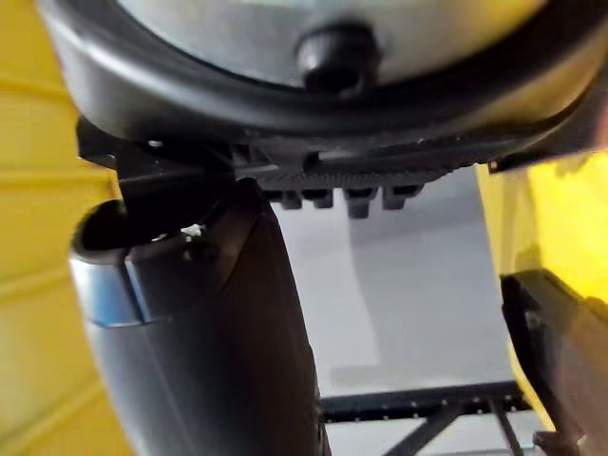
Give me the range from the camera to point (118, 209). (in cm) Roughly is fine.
About 7 centimeters.
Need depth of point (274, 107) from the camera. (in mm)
62 millimeters.
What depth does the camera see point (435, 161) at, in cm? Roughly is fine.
About 8 centimeters.
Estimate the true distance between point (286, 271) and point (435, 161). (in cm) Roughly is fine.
It comes to 5 centimeters.
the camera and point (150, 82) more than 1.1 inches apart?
Yep.
